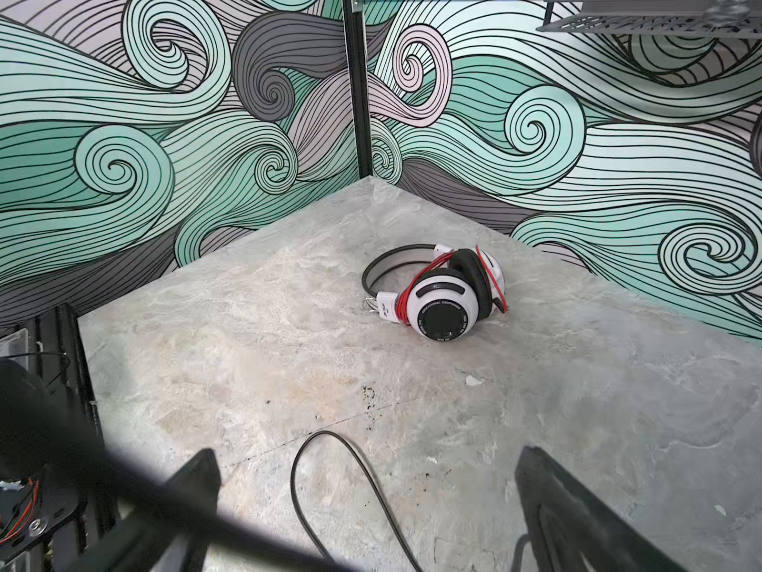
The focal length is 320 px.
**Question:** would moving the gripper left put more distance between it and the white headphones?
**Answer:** yep

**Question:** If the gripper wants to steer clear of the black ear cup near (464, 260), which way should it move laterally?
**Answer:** left

